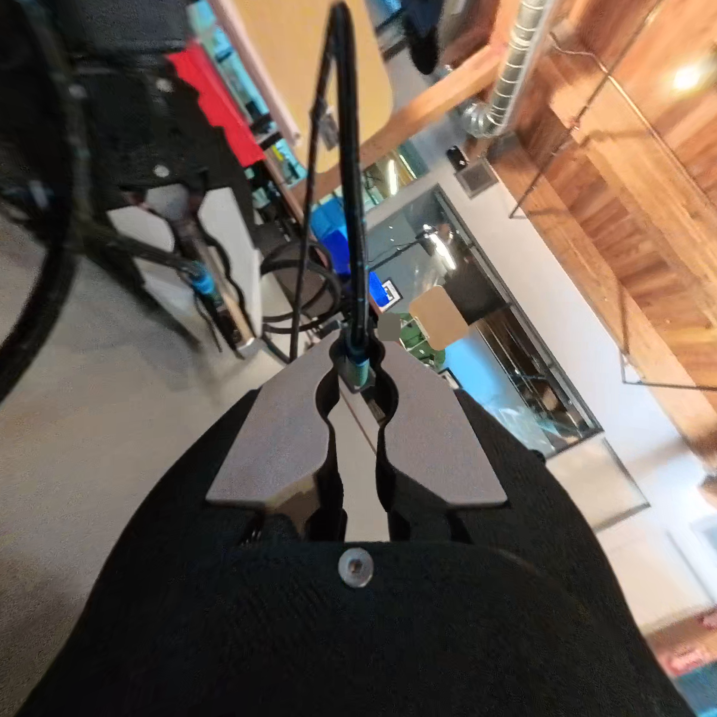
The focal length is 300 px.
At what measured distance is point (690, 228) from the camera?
7.605 ft

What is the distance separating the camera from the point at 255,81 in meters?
0.484

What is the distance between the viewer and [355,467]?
39.3 cm

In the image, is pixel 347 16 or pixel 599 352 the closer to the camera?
pixel 347 16

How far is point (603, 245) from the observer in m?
3.411

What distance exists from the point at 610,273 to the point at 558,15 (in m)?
2.448

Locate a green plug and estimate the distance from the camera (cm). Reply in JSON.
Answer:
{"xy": [359, 368], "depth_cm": 13.4}

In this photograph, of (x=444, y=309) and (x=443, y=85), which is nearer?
(x=444, y=309)

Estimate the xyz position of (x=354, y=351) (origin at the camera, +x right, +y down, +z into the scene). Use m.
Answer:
(-0.002, -0.003, 0.128)

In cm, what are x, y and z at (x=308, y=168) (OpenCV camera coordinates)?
(-4.0, -15.3, 24.1)

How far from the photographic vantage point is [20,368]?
0.082 meters

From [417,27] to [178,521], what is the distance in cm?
105.1

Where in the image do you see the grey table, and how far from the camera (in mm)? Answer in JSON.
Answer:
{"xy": [77, 407], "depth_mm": 125}

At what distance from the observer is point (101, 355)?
0.148 m

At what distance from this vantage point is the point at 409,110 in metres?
2.690

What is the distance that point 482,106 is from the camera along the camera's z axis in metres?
2.868

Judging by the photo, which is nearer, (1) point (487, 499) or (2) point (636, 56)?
(1) point (487, 499)

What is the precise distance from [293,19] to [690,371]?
4.711m

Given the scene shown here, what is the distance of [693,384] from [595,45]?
11.299 ft
